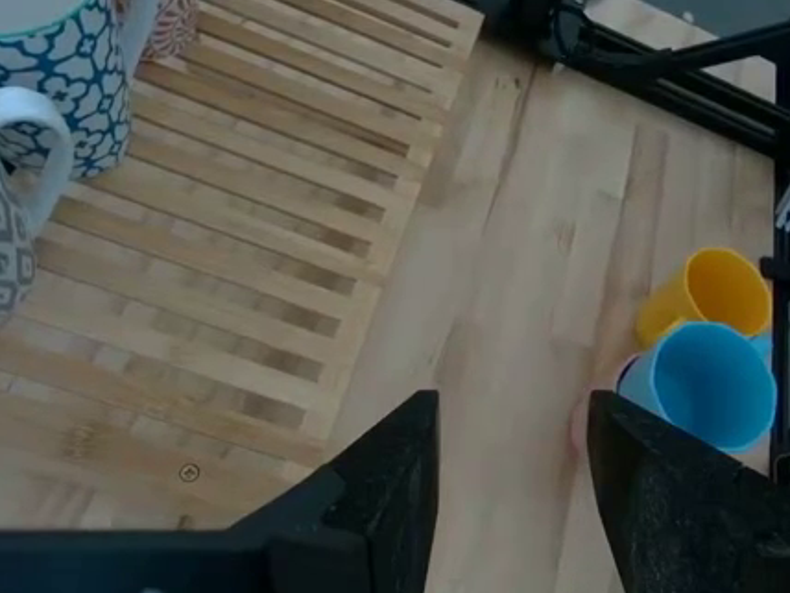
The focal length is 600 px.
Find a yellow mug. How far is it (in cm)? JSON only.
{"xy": [717, 292], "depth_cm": 56.3}
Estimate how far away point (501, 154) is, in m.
0.65
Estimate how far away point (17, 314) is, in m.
0.29
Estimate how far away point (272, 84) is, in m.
0.39
